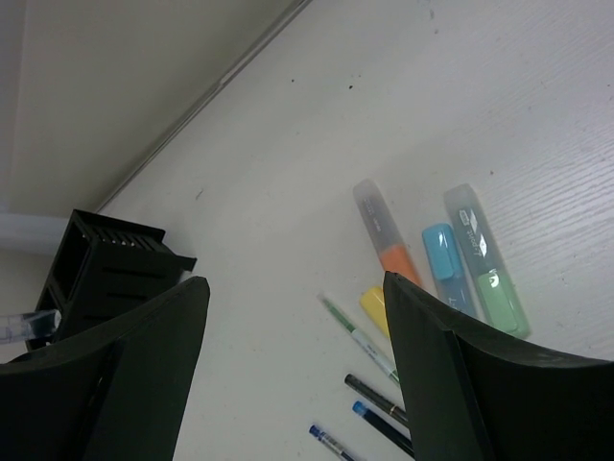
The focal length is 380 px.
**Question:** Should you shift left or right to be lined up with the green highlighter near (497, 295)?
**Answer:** right

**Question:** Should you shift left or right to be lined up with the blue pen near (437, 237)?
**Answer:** right

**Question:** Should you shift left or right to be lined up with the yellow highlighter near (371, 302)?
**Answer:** right

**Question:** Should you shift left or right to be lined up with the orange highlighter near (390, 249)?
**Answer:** right

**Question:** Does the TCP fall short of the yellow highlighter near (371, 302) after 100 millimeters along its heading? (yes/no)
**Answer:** No.

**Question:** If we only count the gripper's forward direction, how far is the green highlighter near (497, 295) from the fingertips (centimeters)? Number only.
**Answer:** 5.1

